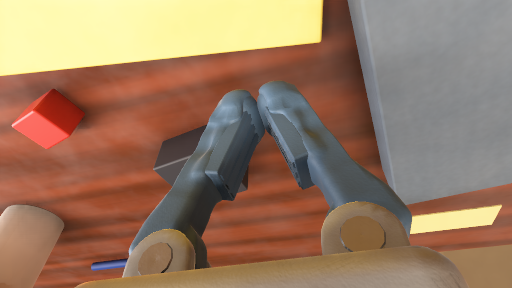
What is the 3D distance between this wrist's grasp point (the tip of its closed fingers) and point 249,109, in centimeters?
1.4

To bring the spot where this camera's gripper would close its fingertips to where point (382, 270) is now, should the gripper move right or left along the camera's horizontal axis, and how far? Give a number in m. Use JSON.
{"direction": "right", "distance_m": 0.017}

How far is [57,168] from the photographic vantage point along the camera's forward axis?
0.297 metres

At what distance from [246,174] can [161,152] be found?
7.8 cm

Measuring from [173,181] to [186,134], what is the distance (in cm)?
4.2

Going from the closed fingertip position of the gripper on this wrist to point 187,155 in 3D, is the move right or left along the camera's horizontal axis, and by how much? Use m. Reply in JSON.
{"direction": "left", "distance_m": 0.057}

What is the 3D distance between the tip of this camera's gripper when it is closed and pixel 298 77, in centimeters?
10.7

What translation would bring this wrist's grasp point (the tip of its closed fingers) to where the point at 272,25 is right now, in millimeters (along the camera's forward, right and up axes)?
(60, 8, 58)

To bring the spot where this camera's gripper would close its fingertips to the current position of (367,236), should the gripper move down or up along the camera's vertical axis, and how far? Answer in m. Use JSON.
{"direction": "down", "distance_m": 0.036}

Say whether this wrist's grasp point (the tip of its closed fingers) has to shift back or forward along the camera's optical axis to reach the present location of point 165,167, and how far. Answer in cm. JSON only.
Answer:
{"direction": "forward", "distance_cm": 11.8}

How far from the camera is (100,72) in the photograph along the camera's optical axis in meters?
0.218

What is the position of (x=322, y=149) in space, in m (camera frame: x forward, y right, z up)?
(0.085, 0.019, -0.002)

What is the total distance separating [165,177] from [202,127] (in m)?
0.053

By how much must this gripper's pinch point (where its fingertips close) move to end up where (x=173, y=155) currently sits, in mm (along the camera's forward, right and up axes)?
(120, -71, -26)

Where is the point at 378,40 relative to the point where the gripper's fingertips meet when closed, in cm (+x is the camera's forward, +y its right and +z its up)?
(3.0, 6.2, 3.8)

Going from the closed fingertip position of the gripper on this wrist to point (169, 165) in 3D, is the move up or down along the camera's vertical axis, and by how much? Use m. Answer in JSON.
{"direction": "down", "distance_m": 0.034}

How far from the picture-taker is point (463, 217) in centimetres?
24.7

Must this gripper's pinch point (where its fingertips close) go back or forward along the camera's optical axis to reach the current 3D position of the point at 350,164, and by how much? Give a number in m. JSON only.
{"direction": "back", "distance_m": 0.043}

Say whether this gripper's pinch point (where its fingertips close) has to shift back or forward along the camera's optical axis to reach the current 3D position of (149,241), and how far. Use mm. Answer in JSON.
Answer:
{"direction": "back", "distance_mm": 44}

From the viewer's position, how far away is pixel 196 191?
0.294 ft
